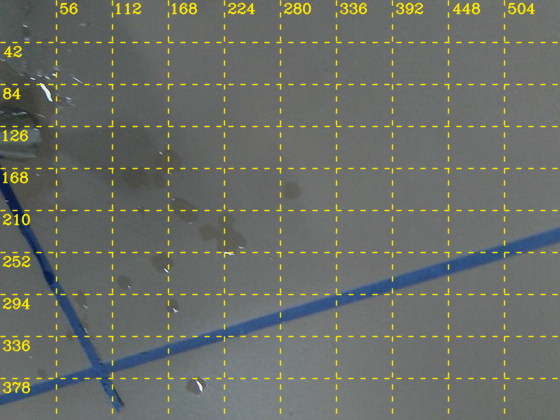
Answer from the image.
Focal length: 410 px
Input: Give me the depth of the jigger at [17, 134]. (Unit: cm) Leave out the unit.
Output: 30.4
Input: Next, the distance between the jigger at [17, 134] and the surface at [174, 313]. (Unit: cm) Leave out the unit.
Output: 18.0
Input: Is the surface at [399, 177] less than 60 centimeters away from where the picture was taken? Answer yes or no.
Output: yes
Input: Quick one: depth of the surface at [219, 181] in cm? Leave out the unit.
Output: 29.0
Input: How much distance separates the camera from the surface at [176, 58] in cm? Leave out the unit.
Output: 27.6
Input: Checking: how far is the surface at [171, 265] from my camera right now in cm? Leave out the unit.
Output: 31.1
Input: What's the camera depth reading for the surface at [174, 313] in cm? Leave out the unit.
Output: 32.1
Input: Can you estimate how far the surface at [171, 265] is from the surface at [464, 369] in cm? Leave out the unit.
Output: 22.8
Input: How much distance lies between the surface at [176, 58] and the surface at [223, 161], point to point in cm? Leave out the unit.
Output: 7.6
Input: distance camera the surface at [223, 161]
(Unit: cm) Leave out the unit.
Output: 28.7
